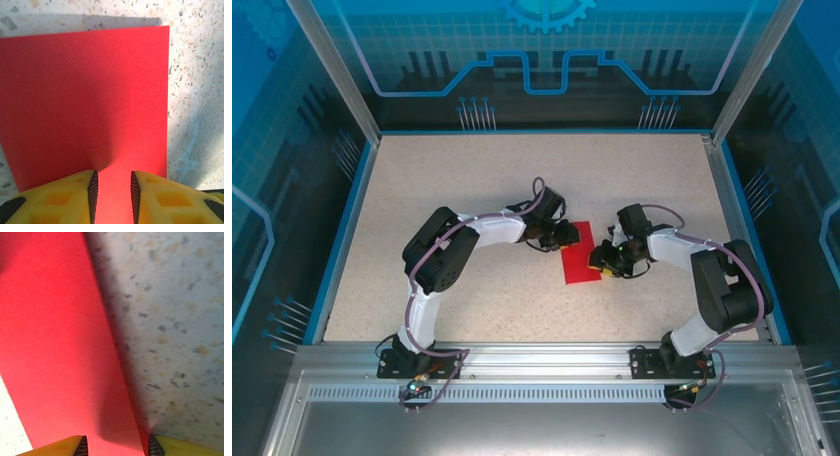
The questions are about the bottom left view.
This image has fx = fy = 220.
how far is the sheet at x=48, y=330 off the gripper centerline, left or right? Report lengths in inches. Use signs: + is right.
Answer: -1.3
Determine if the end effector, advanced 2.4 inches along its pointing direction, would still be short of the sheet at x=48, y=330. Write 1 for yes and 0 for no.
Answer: 0
